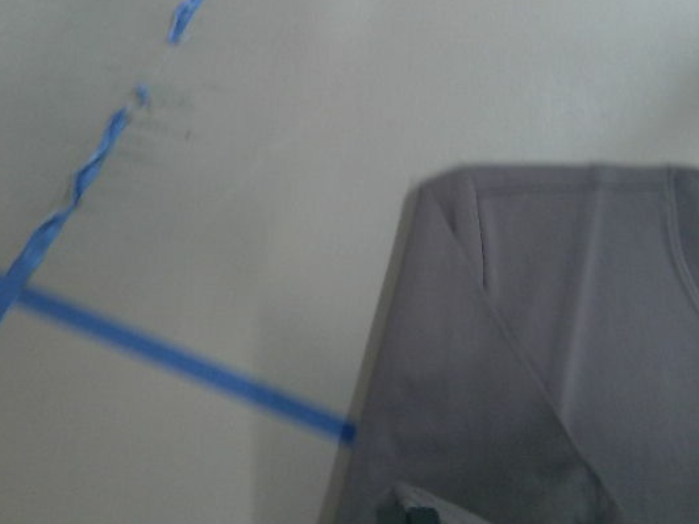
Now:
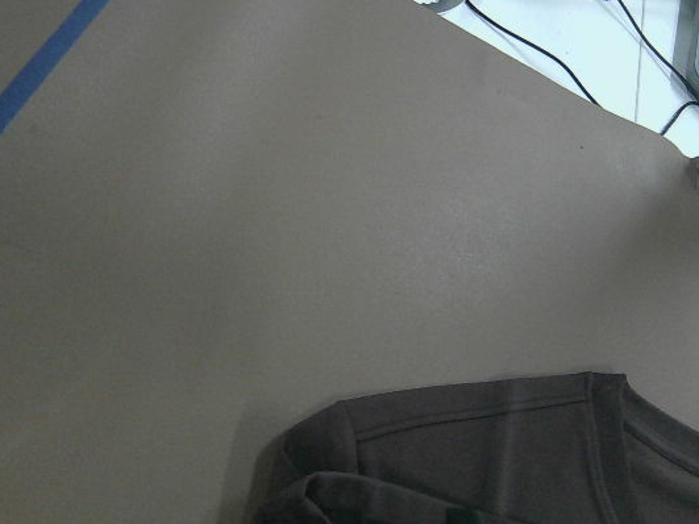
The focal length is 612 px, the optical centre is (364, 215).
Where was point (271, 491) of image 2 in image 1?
[413, 226]
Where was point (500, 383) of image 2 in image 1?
[593, 167]
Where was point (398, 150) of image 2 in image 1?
out of view
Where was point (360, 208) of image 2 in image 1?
[474, 27]
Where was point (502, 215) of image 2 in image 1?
[598, 35]
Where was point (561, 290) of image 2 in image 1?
[650, 98]
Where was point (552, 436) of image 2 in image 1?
[636, 209]
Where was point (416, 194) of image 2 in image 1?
[522, 16]
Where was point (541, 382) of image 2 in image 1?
[629, 169]
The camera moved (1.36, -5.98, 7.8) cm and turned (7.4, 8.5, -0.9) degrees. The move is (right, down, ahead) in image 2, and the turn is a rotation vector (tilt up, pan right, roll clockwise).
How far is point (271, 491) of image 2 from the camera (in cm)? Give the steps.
Match in image 1: (413, 226)
Lens distortion: small
Without the rotation = (413, 226) rotated by (-7.4, -8.5, 0.9) degrees = (321, 306)
Shift in y = 306 - 491 = -185 px
Pixels from centre = 306 - 215 = 91 px
Depth = (focal length × move down - pixels from centre × move ahead) / shift = (612 × (-5.98) - 91 × 7.8) / (-185) = (-3659.76 - 709.8) / (-185) = -4369.56 / (-185) = 23.6 cm
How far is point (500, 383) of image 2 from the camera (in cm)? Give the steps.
Match in image 1: (593, 167)
Lens distortion: small
Without the rotation = (593, 167) rotated by (-7.4, -8.5, 0.9) degrees = (494, 249)
Shift in y = 249 - 383 = -134 px
Pixels from centre = 249 - 215 = 34 px
Depth = (focal length × move down - pixels from centre × move ahead) / shift = (612 × (-5.98) - 34 × 7.8) / (-134) = (-3659.76 - 265.2) / (-134) = -3924.96 / (-134) = 29.3 cm
